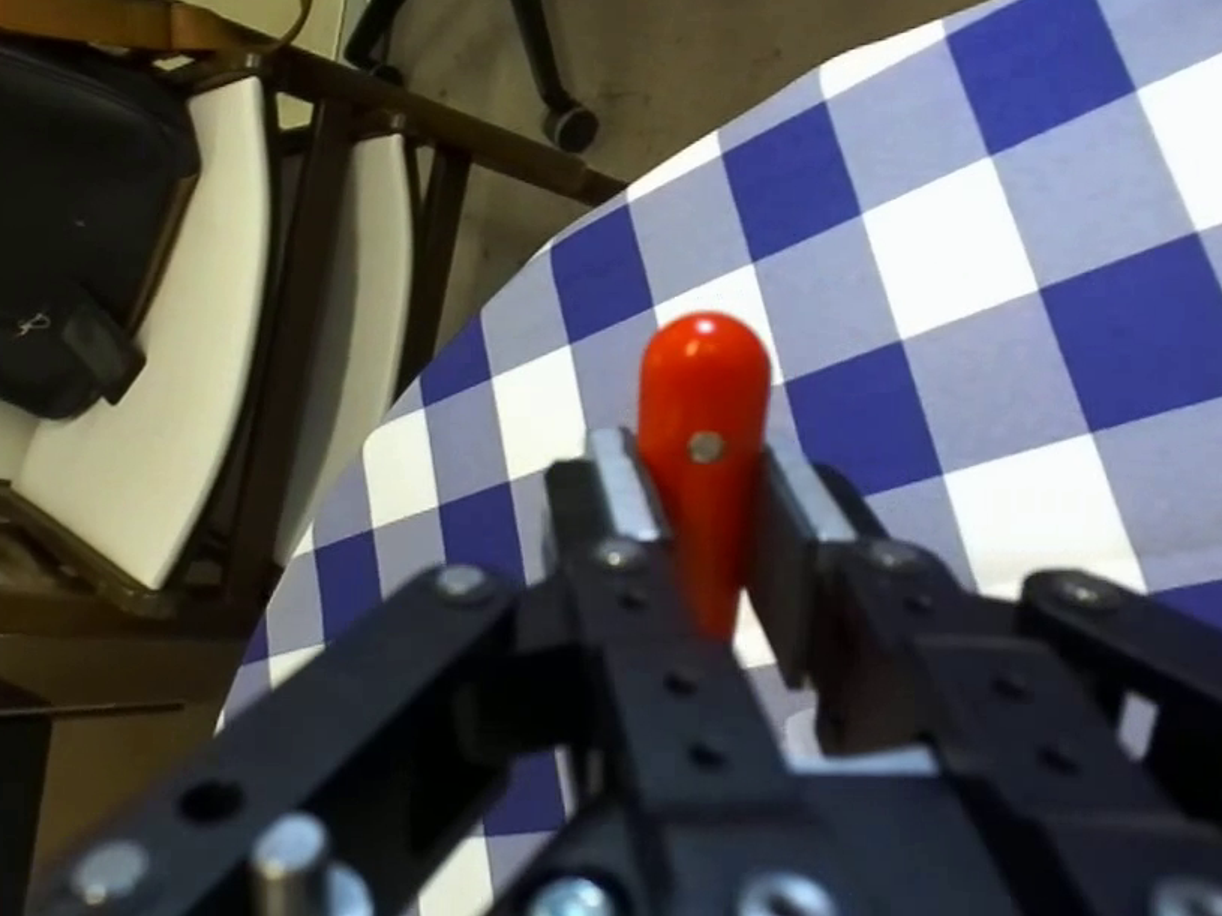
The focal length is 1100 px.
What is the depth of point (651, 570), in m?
0.125
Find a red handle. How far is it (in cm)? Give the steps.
Pixel: (705, 360)
Edges: (647, 468), (756, 481)
Apparent size = sqrt((756 - 647)^2 + (481 - 468)^2) = 110 px
True size: about 1.6 cm
Depth = focal length * true size / apparent size = 1100 * 1.6 / 110 = 16.0 cm
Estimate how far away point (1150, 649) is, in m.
0.111
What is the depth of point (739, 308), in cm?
37.9
